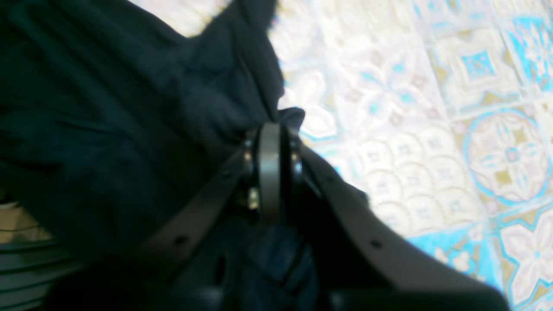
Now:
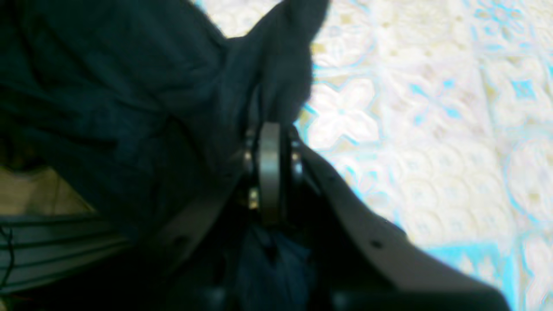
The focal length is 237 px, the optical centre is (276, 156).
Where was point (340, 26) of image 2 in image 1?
[285, 21]
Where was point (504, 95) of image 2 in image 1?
[456, 74]
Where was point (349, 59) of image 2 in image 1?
[296, 54]
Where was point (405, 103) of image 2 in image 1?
[358, 92]
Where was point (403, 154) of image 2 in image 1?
[361, 146]
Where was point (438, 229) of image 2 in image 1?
[405, 220]
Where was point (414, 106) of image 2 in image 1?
[367, 94]
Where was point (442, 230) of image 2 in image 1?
[409, 220]
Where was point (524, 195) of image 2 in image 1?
[487, 174]
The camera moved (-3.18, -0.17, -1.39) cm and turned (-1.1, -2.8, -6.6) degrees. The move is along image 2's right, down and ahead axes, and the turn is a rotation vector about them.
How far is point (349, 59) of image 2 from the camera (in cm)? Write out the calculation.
Match in image 1: (296, 54)
Lens distortion: small
With the camera's turn undone = (296, 54) rotated by (1.1, 2.8, 6.6) degrees = (320, 52)
Disparity in x = 320 - 349 = -29 px
Pixels from centre = 320 - 276 = 44 px
Depth = (focal length * move right - pixels from centre * move ahead) / disparity = (237 * (-3.18) - 44 * (-1.39)) / (-29) = (-753.66 - (-61.16)) / (-29) = -692.5 / (-29) = 23.9 cm
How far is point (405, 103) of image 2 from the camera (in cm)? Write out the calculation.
Match in image 1: (358, 92)
Lens distortion: small
With the camera's turn undone = (358, 92) rotated by (1.1, 2.8, 6.6) degrees = (379, 97)
Disparity in x = 379 - 405 = -26 px
Pixels from centre = 379 - 276 = 103 px
Depth = (focal length * move right - pixels from centre * move ahead) / disparity = (237 * (-3.18) - 103 * (-1.39)) / (-26) = (-753.66 - (-143.17)) / (-26) = -610.49 / (-26) = 23.5 cm
